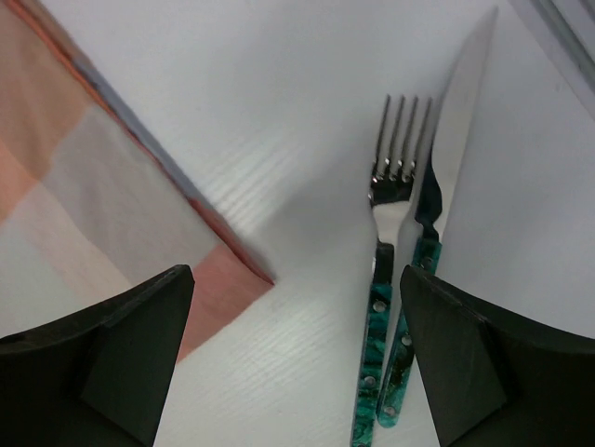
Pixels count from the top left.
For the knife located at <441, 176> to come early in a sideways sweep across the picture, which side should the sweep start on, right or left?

right

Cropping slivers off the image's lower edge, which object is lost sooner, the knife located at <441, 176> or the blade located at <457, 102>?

the knife

